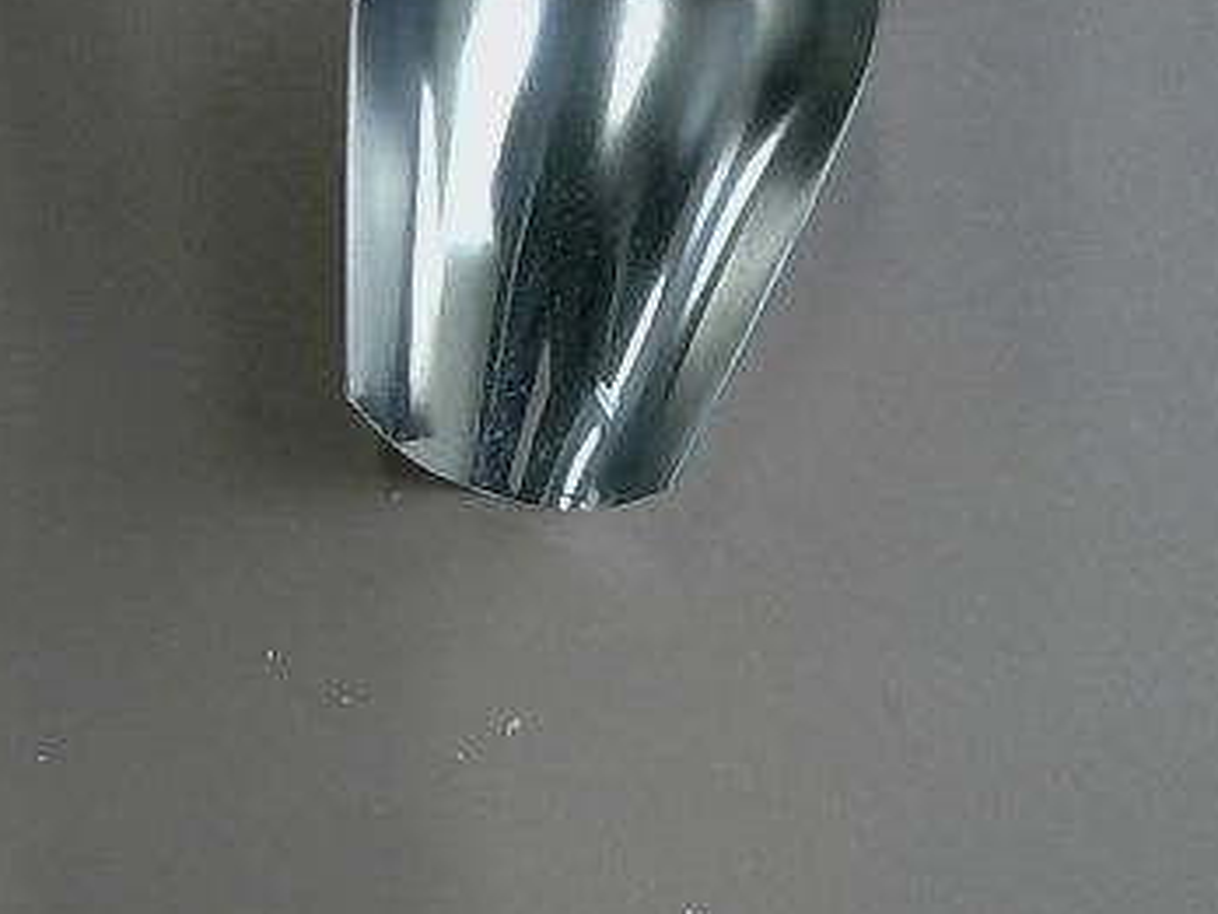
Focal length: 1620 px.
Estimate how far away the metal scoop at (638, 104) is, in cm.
30.6
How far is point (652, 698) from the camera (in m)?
0.341
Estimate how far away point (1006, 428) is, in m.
0.335
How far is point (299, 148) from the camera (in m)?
0.342
